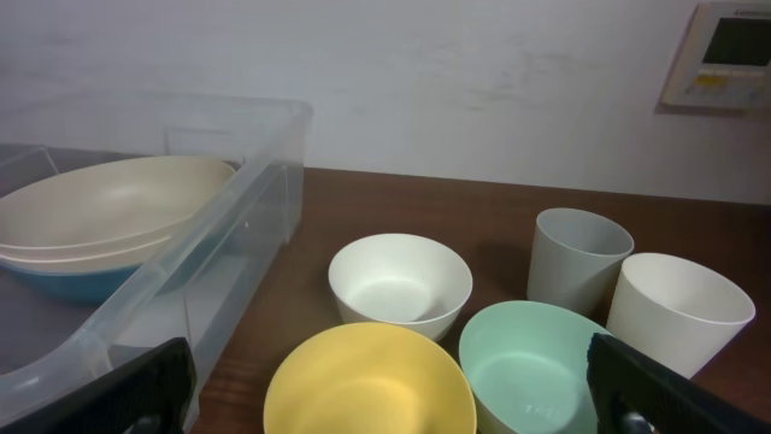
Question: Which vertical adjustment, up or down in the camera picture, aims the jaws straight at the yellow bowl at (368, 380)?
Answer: down

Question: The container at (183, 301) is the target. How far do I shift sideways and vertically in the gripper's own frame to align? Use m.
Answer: left 0.111 / down 0.062

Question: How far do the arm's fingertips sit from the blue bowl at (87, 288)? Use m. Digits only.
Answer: 0.299

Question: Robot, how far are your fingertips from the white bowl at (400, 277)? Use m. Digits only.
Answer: 0.287

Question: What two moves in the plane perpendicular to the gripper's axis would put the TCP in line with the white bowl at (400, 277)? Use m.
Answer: right 0.016 / down 0.142

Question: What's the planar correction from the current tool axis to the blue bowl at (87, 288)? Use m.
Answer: left 0.224 / down 0.101

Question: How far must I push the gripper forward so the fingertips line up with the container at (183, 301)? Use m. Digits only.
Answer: 0.104

